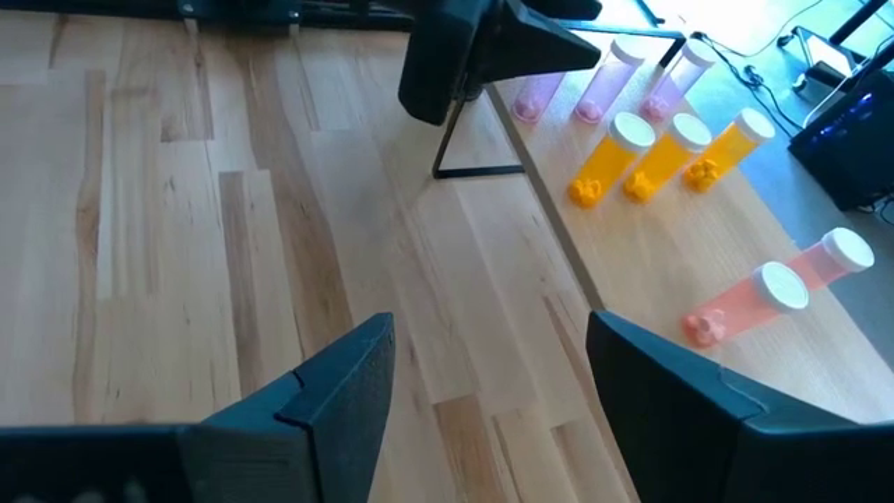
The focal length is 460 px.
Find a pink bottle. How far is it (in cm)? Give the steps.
Position in the image: (771, 294)
Opposite edges: (683, 326), (800, 279)
Apparent span = √((800 − 683)² + (326 − 279)²) = 126 px
Real span ≈ 6.6 cm
Depth = focal length × real span ÷ apparent span = 460 × 6.6 ÷ 126 = 24.1 cm
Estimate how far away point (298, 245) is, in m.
0.394
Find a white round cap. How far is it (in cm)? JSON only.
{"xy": [848, 250], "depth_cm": 25.4}
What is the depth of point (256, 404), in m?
0.063
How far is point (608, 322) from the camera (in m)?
0.098
